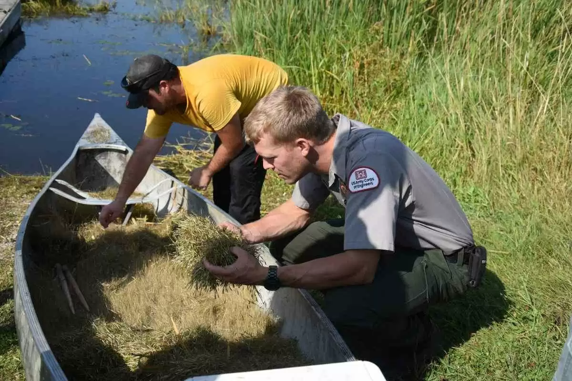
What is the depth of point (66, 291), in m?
4.035
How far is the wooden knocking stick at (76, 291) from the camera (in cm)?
407.8
